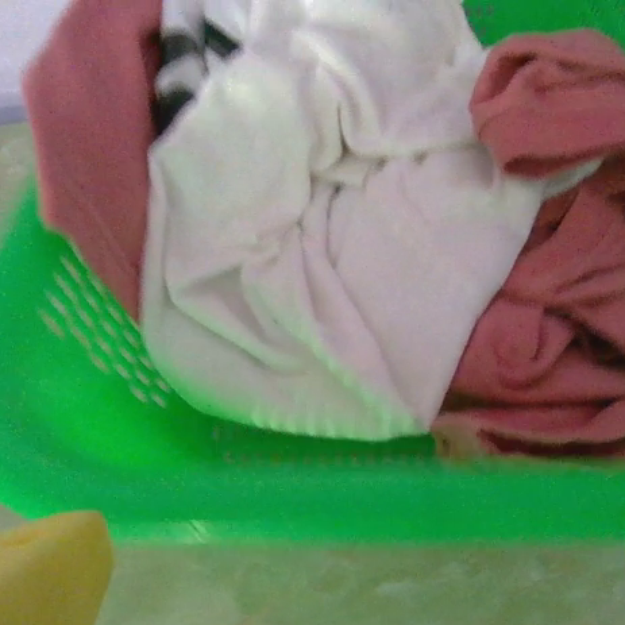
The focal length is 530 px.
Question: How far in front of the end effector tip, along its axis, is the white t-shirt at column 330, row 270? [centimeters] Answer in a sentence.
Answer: The axial distance from the jaws to the white t-shirt at column 330, row 270 is 13.7 centimeters.

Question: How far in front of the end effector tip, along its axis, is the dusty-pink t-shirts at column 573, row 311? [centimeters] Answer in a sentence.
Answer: The axial distance from the jaws to the dusty-pink t-shirts at column 573, row 311 is 10.9 centimeters.

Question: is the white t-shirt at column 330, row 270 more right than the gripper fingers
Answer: no

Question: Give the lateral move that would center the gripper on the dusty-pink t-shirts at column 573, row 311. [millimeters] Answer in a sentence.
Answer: The lateral offset of the dusty-pink t-shirts at column 573, row 311 from the gripper fingertips is 77 millimeters to the right.

